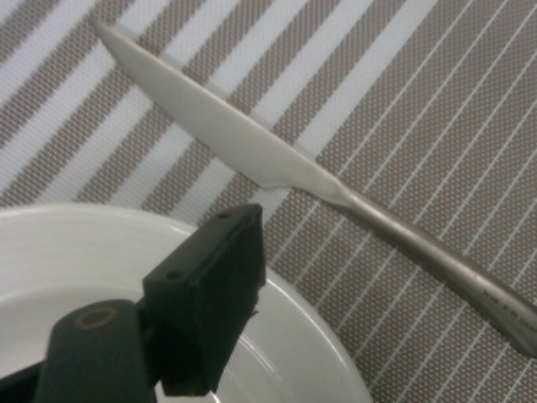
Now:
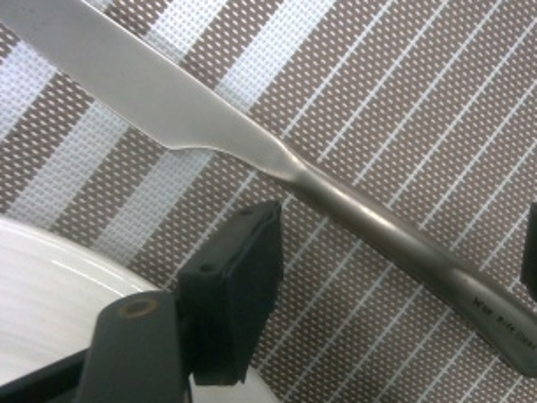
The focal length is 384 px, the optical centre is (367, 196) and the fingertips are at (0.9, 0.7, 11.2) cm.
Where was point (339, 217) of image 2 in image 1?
[379, 232]
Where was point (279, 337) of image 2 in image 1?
[336, 325]
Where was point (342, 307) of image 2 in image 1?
[383, 301]
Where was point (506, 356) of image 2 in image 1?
[515, 342]
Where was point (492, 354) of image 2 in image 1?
[503, 341]
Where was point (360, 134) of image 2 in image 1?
[391, 173]
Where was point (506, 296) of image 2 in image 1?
[508, 290]
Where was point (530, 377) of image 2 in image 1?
out of view
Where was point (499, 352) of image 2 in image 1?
[509, 340]
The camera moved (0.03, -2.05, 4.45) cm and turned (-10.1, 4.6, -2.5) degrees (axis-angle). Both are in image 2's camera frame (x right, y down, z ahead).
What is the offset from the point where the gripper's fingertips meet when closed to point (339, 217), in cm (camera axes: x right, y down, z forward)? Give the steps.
Match in image 1: (379, 232)
Lens distortion: small
Corrected for the turn = (379, 232) rotated by (10.1, -4.6, 2.5) degrees = (348, 164)
Parallax in y = 164 - 217 = -53 px
Pixels from centre = 164 - 196 = -32 px
Depth = (focal length * move down - pixels from centre * move ahead) / parallax = (384 * (-2.05) - (-32) * 4.45) / (-53) = (-787.2 - (-142.4)) / (-53) = -644.8 / (-53) = 12.2 cm
Right of the camera = (x - centre x) * depth / focal length = (339 - 367) * 12.2 / 384 = -0.9 cm
Down from the camera = (y - centre y) * depth / focal length = (217 - 196) * 12.2 / 384 = 0.7 cm
From the fingertips = (right, down, depth) - fingertips = (-0.9, 0.7, 12.2) - (0.9, 0.7, 11.2) = (-1.8, 0.0, 1.0) cm
Between the fingers? maybe
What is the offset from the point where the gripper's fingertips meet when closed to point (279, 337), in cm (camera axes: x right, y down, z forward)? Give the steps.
Match in image 1: (336, 325)
Lens distortion: small
Corrected for the turn = (336, 325) rotated by (10.1, -4.6, 2.5) degrees = (303, 252)
Parallax in y = 252 - 337 = -85 px
Pixels from centre = 252 - 196 = 56 px
Depth = (focal length * move down - pixels from centre * move ahead) / parallax = (384 * (-2.05) - 56 * 4.45) / (-85) = (-787.2 - 249.2) / (-85) = -1036.4 / (-85) = 12.2 cm
Right of the camera = (x - centre x) * depth / focal length = (279 - 367) * 12.2 / 384 = -2.8 cm
Down from the camera = (y - centre y) * depth / focal length = (337 - 196) * 12.2 / 384 = 4.5 cm
From the fingertips = (right, down, depth) - fingertips = (-2.8, 4.5, 12.2) - (0.9, 0.7, 11.2) = (-3.7, 3.8, 1.0) cm
Between the fingers? no
